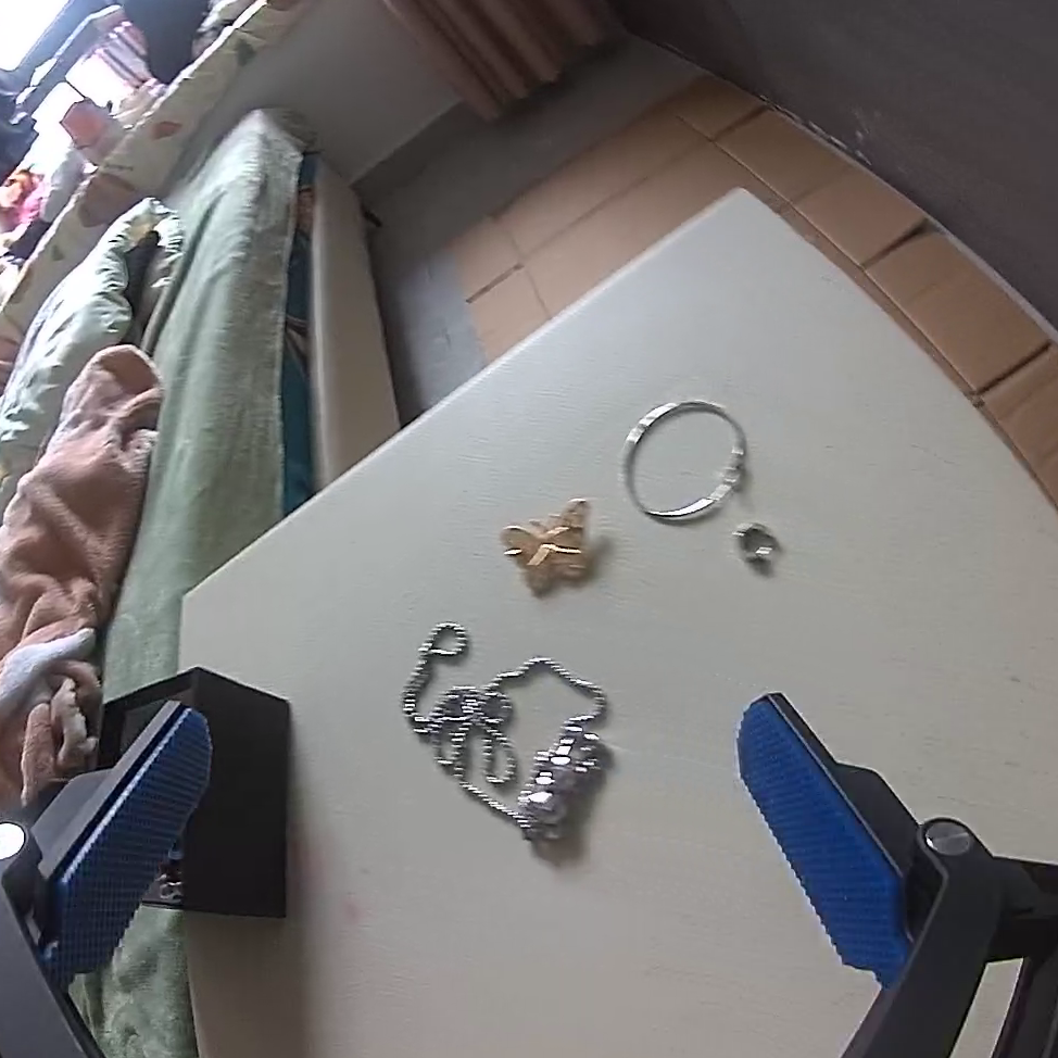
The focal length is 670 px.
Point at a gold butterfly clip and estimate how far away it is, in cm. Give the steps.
Location: (548, 552)
Opposite edges: (543, 520), (568, 580)
Size in pixels = √((568 − 543)² + (580 − 520)²) = 65 px
Real size ≈ 2.7 cm
Distance = focal length × real size / size in pixels = 670 × 2.7 / 65 = 27.8 cm
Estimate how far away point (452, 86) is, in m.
1.368
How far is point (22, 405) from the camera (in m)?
0.862
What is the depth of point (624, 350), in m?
0.298
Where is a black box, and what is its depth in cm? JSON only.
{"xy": [234, 841], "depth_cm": 26.4}
